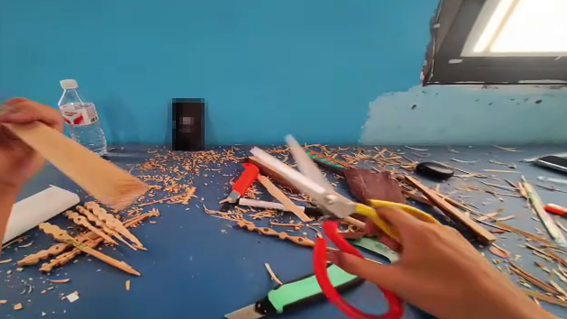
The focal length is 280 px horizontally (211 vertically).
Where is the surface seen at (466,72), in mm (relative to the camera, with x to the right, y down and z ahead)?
(409, -272, 784)

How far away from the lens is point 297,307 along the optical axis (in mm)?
322

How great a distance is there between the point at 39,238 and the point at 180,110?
45.3 cm

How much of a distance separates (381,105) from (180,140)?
1.708 ft

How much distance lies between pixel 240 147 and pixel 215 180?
191 mm

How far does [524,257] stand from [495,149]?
538mm

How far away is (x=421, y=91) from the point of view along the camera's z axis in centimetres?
78.8

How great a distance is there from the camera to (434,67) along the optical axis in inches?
29.28

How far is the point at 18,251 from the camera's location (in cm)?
31.0

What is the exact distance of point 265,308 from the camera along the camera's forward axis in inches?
12.32

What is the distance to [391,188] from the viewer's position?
1.935 ft

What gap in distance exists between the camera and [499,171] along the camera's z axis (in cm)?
76.9

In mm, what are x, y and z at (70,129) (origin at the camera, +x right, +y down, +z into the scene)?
(-459, -87, 515)

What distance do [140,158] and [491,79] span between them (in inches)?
34.81

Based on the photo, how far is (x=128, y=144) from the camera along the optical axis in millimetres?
665

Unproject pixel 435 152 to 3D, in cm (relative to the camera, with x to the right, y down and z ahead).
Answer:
(37.1, -2.5, 83.6)

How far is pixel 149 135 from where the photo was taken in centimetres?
67.6
